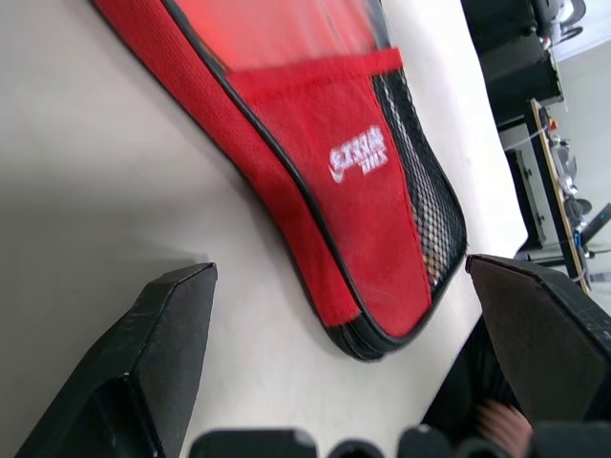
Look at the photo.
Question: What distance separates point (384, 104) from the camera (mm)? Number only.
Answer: 190

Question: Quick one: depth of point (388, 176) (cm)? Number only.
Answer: 17.3

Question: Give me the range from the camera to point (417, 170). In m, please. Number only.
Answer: 0.204

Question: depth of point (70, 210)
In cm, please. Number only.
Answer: 9.0

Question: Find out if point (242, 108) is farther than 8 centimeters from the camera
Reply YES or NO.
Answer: YES

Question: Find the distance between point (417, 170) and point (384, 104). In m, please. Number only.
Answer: 0.040

